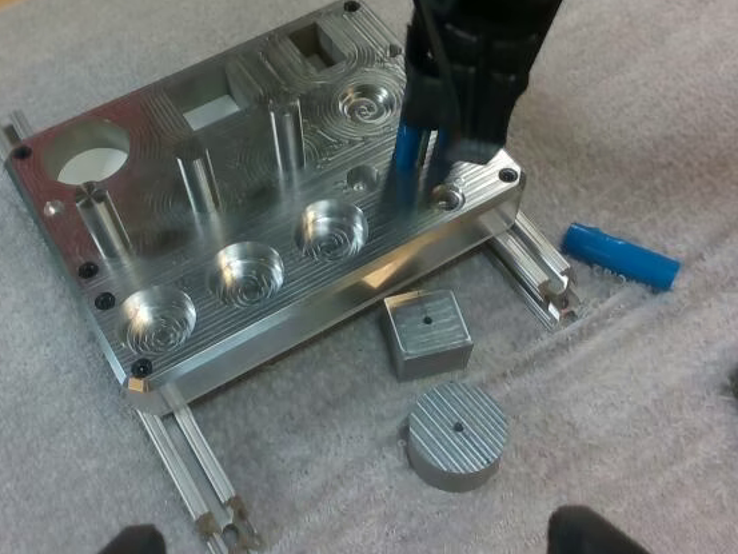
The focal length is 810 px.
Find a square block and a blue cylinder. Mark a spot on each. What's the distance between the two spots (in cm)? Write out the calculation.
Square block: pixel (425, 327), depth ≈ 43.6 cm
Blue cylinder: pixel (587, 244), depth ≈ 47.7 cm
Gap across the image ≈ 11.1 cm
Depth gap = 47.7 - 43.6 = 4.1 cm
Total distance = √(gap across the image² + depth gap²) = √(11.1² + 4.1²) = 11.8 cm
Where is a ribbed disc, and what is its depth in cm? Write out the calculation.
Position in the image: (458, 425)
Edge pixels: (457, 383), (457, 490)
Span in pixels = 490 - 383 = 107 px
Real span ≈ 5.4 cm
Depth = focal length × real span / span in pixels = 810 × 5.4 / 107 = 40.9 cm
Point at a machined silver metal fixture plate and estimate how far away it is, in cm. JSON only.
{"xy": [252, 220], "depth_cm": 44.1}
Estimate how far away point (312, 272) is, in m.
0.42
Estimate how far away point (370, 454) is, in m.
0.43
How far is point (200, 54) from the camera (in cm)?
58.6
